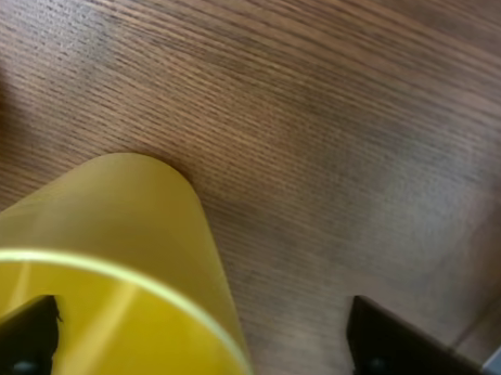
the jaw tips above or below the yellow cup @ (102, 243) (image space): below
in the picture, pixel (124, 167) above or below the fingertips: above
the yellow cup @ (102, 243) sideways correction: 1.5 centimeters left
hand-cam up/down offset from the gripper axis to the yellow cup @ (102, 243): 4.0 centimeters up
